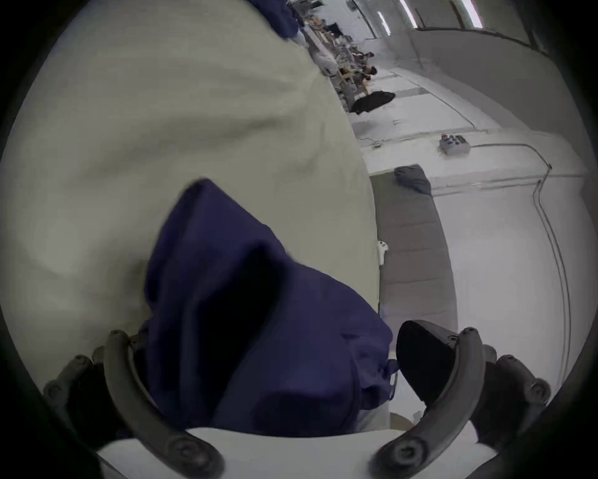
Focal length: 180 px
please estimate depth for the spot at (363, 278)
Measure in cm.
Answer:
41.7 cm.
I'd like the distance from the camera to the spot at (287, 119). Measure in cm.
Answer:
18.3 cm.
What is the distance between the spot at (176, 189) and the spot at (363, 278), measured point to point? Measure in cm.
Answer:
42.5 cm.
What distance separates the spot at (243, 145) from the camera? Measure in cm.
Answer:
11.9 cm.
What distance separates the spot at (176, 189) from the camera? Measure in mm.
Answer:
74 mm.
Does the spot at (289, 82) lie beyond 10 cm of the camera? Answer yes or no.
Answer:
Yes.
